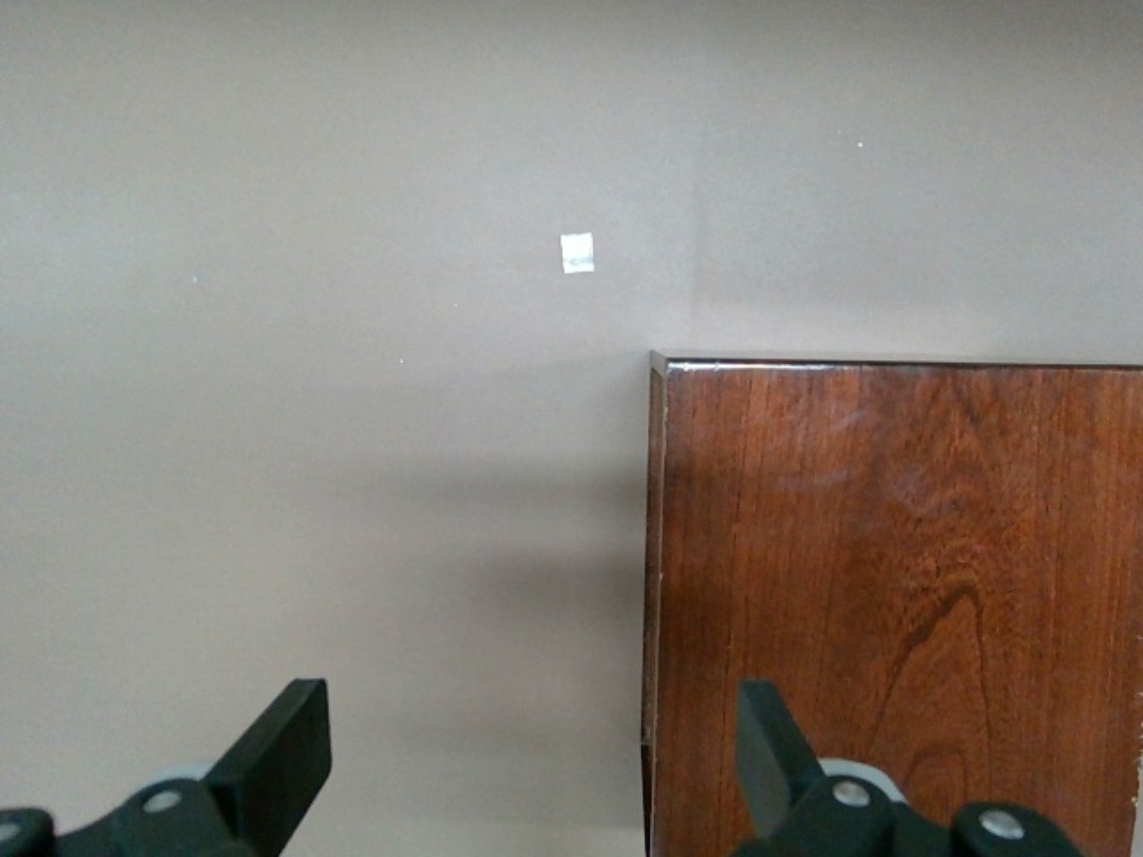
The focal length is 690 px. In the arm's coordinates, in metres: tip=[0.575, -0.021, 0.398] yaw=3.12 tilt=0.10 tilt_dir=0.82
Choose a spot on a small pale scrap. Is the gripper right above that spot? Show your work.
Small pale scrap: at (577, 245)
Spot straight below the gripper: (598, 430)
Error right in the image: about -0.014 m
Error up in the image: about 0.149 m
Image right, in the arm's axes = (cos(yaw), sin(yaw)) = (cos(3.12), sin(3.12)) = (-1.000, 0.022)
Image up, in the arm's axes = (-sin(yaw), cos(yaw)) = (-0.022, -1.000)
Move = error right * image right + error up * image up = -0.014 * (-1.000, 0.022) + 0.149 * (-0.022, -1.000) = (0.011, -0.149) m
Goal = tip + move = (0.575, -0.021) + (0.011, -0.149) = (0.586, -0.170) m
Length of the move = sqrt(0.011^2 + (-0.149)^2) = 0.149 m
Lined up (within 0.02 m)? 0.149 >= 0.02, so no
